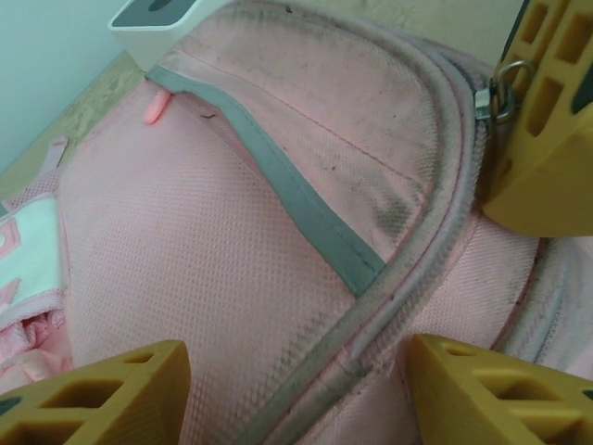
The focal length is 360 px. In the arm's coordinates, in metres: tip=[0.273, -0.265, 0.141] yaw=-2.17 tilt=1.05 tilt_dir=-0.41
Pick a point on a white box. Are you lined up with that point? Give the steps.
White box: pixel (149, 27)
Spot straight below the gripper: (376, 408)
Offset right in the image ≈ -0.181 m
Offset up in the image ≈ 0.349 m
Image right, in the arm's axes = (cos(yaw), sin(yaw)) = (cos(-2.17), sin(-2.17)) = (-0.564, -0.826)
Image up, in the arm's axes = (-sin(yaw), cos(yaw)) = (0.826, -0.564)
Move = offset right * image right + offset up * image up = -0.181 * (-0.564, -0.826) + 0.349 * (0.826, -0.564) = (0.390, -0.047) m
Goal = tip + move = (0.273, -0.265) + (0.390, -0.047) = (0.663, -0.312) m
Distance to move = sqrt(0.390^2 + (-0.047)^2) = 0.393 m
Lined up (within 0.02 m)? 0.393 >= 0.02, so no
